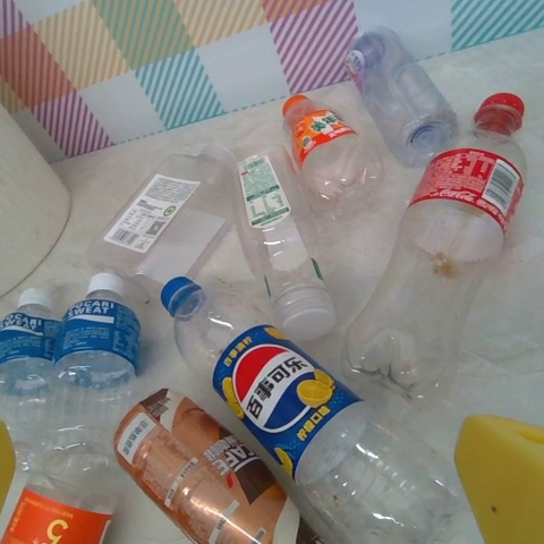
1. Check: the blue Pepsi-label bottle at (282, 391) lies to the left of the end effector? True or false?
false
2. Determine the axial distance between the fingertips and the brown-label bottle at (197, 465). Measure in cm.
10.0 cm
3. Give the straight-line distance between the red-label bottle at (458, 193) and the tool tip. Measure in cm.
23.9 cm
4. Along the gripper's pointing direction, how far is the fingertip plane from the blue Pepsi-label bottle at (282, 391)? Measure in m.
0.119 m
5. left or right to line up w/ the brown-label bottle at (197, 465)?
left
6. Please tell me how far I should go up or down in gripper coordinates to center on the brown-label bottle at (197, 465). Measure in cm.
12.4 cm down
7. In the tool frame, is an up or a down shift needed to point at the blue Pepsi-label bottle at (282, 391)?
down
